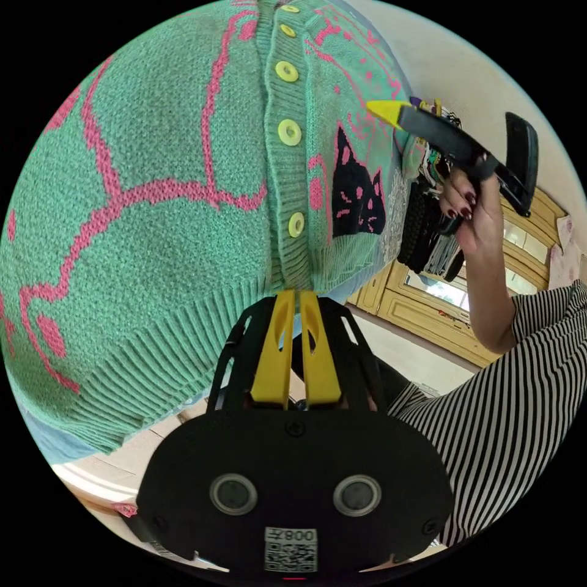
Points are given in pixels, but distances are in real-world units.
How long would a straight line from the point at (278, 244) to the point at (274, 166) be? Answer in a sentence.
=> That's roughly 62 mm.
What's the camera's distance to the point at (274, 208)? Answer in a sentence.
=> Its depth is about 121 mm.
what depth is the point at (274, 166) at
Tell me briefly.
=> Approximately 101 mm.
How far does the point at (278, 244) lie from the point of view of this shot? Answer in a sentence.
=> The camera is 138 mm from the point at (278, 244).
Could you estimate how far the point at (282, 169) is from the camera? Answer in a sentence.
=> The depth is 106 mm.
